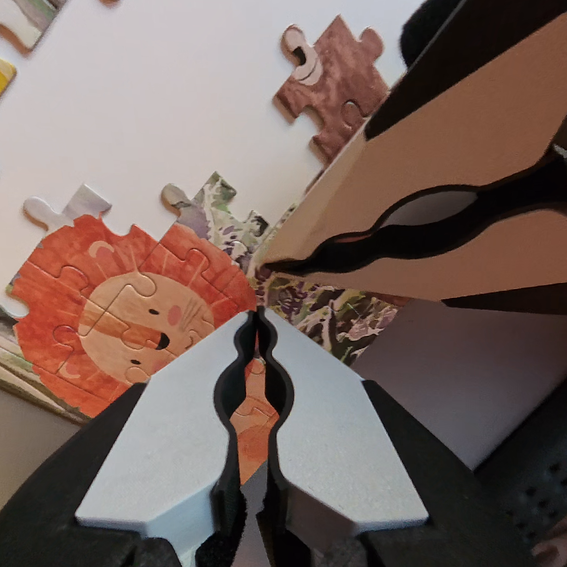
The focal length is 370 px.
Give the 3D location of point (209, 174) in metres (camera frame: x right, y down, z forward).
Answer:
(-0.028, -0.039, 0.146)

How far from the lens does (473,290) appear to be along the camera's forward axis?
0.391 ft

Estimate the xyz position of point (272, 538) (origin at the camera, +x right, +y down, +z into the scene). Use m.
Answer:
(-0.006, 0.151, 0.196)

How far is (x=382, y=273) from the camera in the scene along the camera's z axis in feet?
0.416

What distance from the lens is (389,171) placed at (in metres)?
0.106

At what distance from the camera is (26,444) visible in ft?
0.464

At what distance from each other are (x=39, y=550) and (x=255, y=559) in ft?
0.643

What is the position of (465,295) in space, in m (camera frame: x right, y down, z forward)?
(0.056, 0.005, 0.121)

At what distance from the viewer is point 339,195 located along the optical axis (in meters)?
0.115

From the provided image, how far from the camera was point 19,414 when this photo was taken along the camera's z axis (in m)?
0.139

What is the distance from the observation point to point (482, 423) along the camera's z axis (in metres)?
0.238

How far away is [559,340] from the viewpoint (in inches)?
9.44

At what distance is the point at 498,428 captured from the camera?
244 millimetres
